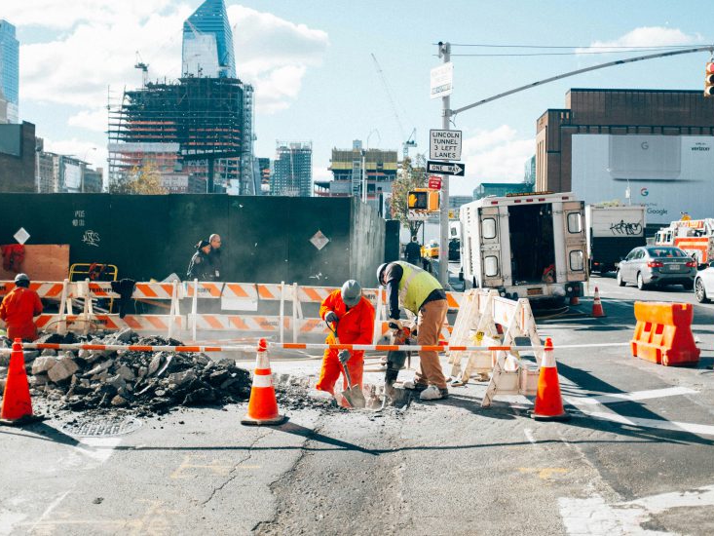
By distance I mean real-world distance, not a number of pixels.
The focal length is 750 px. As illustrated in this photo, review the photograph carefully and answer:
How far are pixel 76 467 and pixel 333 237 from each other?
1121cm

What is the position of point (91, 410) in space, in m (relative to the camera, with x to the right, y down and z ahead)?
(-2.91, 1.56, 8.34)

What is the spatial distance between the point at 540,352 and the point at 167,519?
5085mm

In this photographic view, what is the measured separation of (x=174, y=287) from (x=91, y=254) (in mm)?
4540

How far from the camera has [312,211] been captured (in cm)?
1717

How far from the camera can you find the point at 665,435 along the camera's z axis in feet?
23.2

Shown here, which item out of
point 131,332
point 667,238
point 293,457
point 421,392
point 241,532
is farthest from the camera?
point 667,238

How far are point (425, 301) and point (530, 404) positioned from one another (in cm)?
178

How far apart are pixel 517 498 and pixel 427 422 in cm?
240

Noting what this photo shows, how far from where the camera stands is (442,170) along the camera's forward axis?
66.1 feet

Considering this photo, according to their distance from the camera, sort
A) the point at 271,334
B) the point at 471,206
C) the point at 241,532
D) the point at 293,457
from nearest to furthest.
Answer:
the point at 241,532 → the point at 293,457 → the point at 271,334 → the point at 471,206

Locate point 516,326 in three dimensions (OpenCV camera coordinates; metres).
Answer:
(1.94, 0.72, 9.09)

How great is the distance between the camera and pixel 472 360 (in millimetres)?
9807

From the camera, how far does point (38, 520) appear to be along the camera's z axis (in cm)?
519

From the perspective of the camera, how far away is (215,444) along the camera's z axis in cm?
707

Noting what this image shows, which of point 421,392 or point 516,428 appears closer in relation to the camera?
point 516,428

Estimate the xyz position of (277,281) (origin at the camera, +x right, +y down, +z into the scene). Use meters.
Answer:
(-1.82, 0.30, 17.27)

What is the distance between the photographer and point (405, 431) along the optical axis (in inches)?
298

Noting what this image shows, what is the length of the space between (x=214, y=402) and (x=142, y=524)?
370cm

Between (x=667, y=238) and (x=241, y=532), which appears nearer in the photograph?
(x=241, y=532)

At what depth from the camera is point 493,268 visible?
18.1 m

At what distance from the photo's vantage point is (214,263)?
50.9 ft

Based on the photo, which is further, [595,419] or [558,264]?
[558,264]
